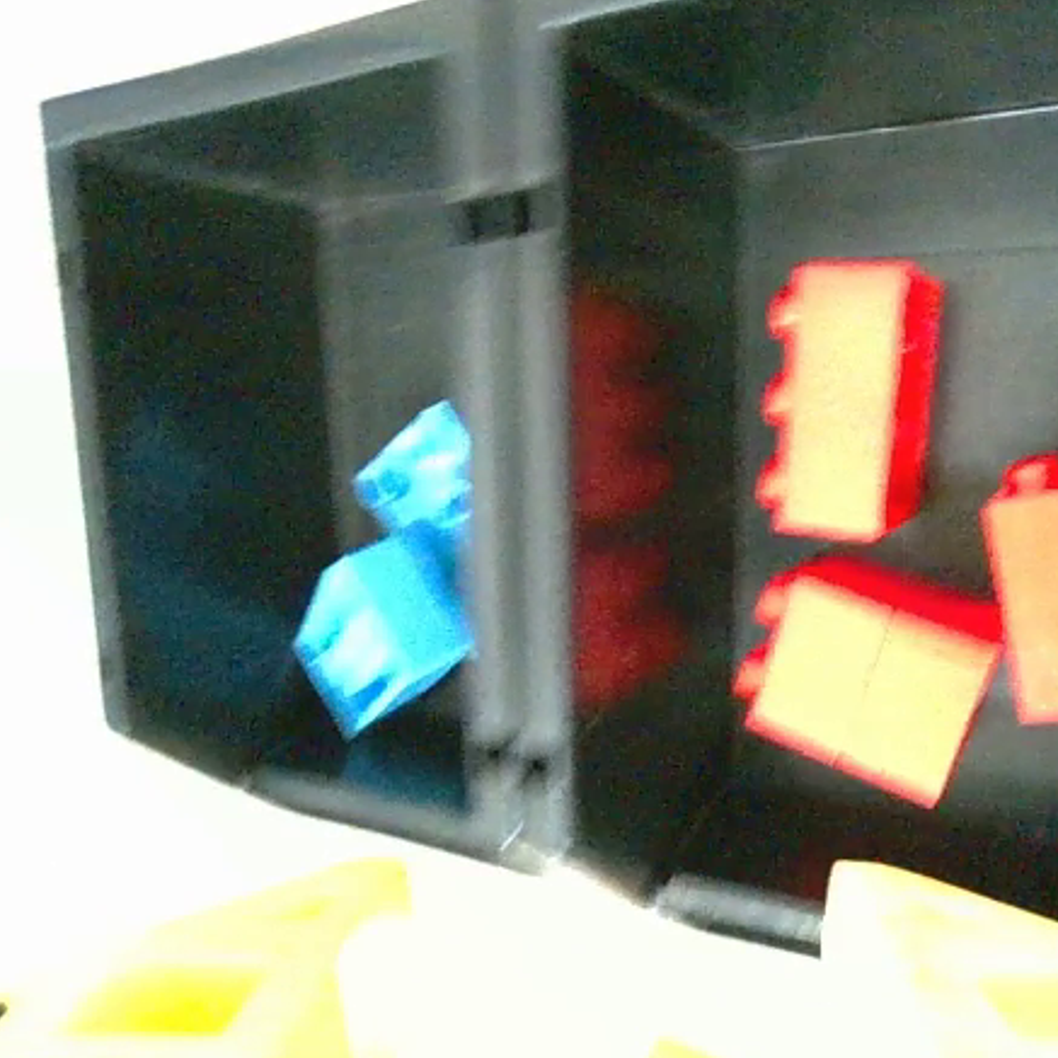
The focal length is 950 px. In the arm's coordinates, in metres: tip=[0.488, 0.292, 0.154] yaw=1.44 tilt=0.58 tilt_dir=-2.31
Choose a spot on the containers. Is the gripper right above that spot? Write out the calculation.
Containers: at (526, 299)
Spot straight below the gripper: (861, 678)
Error right in the image ≈ -0.043 m
Error up in the image ≈ 0.067 m
Image right, in the arm's axes = (cos(yaw), sin(yaw)) = (cos(1.44), sin(1.44)) = (0.130, 0.991)
Image up, in the arm's axes = (-sin(yaw), cos(yaw)) = (-0.991, 0.130)
Move = error right × image right + error up × image up = -0.043 × (0.130, 0.991) + 0.067 × (-0.991, 0.130) = (-0.072, -0.034) m
Goal = tip + move = (0.488, 0.292) + (-0.072, -0.034) = (0.416, 0.258) m
Distance to move = √((-0.072)² + (-0.034)²) = 0.080 m
Lined up (within 0.02 m)? 0.080 ≥ 0.02, so no
